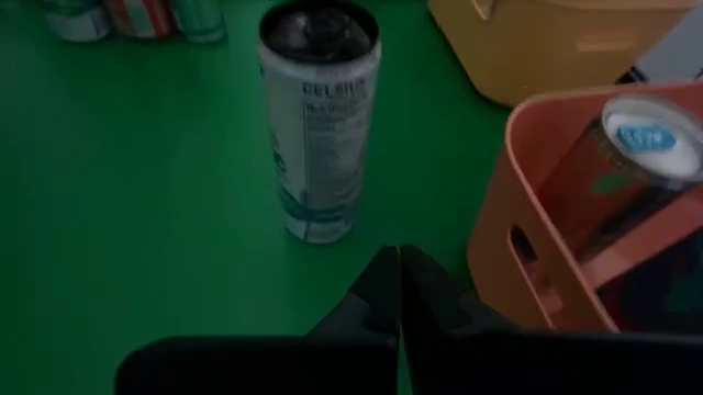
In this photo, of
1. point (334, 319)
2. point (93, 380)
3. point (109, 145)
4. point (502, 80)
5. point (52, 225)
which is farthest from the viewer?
point (502, 80)

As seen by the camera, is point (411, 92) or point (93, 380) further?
point (411, 92)

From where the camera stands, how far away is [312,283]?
0.816 ft

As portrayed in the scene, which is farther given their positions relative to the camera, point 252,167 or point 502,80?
point 502,80

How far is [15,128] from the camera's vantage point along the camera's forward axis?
308mm

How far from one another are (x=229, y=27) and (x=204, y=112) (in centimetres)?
15.0

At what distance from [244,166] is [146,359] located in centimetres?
28.3

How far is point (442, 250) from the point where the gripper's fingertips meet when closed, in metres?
0.173

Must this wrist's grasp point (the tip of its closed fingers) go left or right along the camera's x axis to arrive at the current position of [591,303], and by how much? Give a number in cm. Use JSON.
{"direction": "right", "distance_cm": 7.6}

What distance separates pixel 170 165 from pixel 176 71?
13.0 cm

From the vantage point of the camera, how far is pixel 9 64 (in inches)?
13.93

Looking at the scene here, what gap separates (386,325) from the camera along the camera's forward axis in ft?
0.197

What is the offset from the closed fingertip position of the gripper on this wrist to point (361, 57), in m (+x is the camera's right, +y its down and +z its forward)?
(-0.008, -0.082, 0.050)

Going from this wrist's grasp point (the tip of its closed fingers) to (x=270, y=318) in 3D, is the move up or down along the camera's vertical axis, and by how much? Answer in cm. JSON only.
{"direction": "down", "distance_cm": 6.0}

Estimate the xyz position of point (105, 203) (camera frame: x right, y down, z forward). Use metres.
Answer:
(-0.193, 0.003, 0.272)

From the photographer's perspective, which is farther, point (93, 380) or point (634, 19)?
point (634, 19)

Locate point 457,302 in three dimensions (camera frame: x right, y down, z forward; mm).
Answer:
(20, 20, 69)

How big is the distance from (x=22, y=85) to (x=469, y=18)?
1.458 feet

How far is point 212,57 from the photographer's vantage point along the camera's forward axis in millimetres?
387

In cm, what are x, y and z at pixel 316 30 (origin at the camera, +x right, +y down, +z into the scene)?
(-1.8, -7.8, 16.4)

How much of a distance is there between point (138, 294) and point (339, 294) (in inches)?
5.27

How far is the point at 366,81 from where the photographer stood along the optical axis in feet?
0.552

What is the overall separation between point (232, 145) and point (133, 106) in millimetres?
110

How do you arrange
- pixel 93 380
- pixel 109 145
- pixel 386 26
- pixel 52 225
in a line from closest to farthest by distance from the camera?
pixel 93 380 → pixel 52 225 → pixel 109 145 → pixel 386 26

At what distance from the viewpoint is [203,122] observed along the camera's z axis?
1.083 ft

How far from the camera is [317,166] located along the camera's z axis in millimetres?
199

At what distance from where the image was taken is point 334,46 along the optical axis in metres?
0.159
